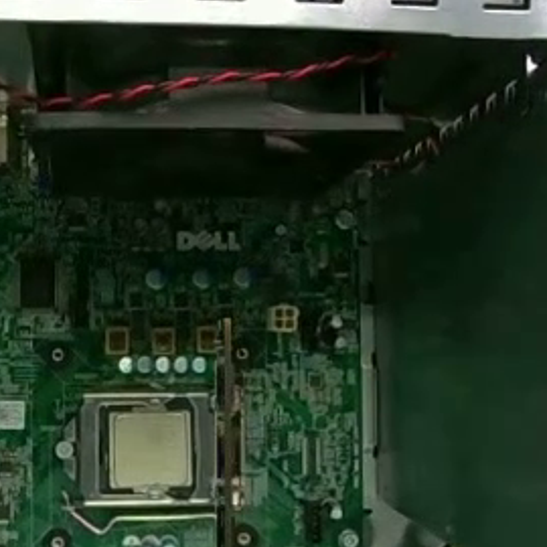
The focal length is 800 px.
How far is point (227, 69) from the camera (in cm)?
18.9
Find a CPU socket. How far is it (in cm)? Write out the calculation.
Pixel: (146, 444)
Edges: (77, 448), (215, 448)
Span in pixels = 215 - 77 = 138 px
Real span ≈ 5.5 cm
Distance = focal length × real span / span in pixels = 800 × 5.5 / 138 = 31.9 cm
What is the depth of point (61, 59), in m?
0.19
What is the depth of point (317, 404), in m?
0.33
